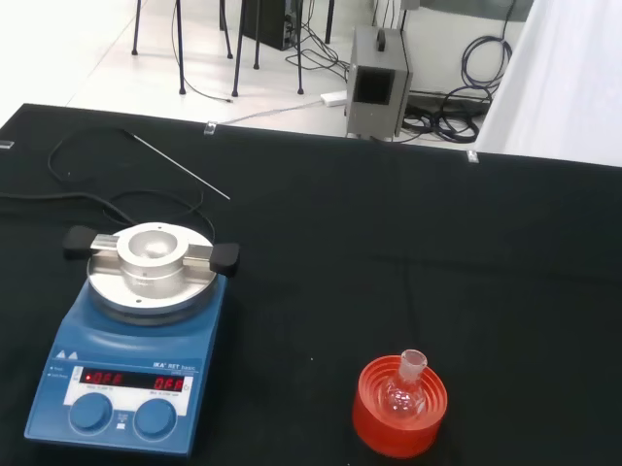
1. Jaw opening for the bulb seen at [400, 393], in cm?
around 4.1 cm
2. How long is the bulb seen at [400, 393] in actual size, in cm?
around 6.8 cm
